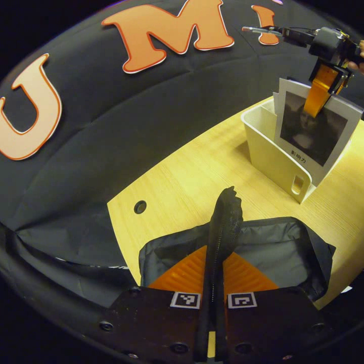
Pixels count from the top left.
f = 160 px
From this vantage point, how far off is the dark schoolbag at (286, 248)?
=> 27.5 cm
the depth at the table at (190, 171)?
=> 57.1 cm
What is the depth value of point (192, 204)?
=> 49.5 cm
What's nearer the camera in this picture, point (203, 257) or the white bookshelf at (268, 156)?
=> point (203, 257)
Point (297, 271) vs point (257, 179), which is nearer the lens?
=> point (297, 271)
Report the depth value at point (71, 198).
=> 53.7 cm
